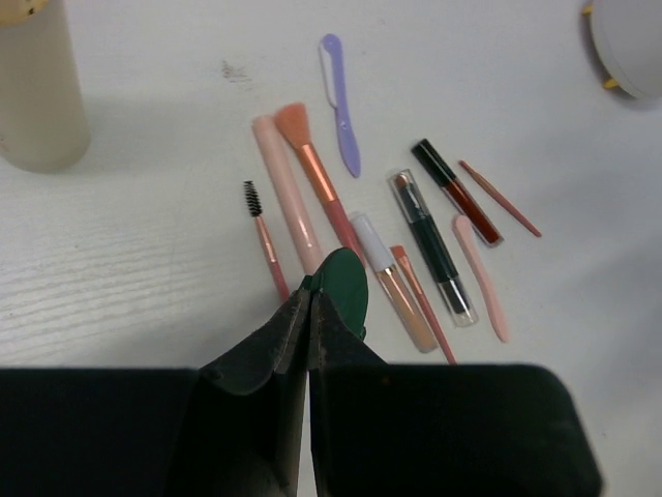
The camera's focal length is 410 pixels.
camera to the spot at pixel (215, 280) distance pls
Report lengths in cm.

22.7 cm, roughly.

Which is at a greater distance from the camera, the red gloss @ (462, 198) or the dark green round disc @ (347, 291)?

It would be the red gloss.

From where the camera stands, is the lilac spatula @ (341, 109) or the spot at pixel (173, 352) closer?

Closer: the spot at pixel (173, 352)

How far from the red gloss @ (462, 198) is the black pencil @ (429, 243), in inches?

Close to 2.1 in.

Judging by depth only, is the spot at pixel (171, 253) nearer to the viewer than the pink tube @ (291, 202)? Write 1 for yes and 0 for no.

1

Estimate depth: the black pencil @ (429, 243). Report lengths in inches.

Roughly 11.3 in from the viewpoint.

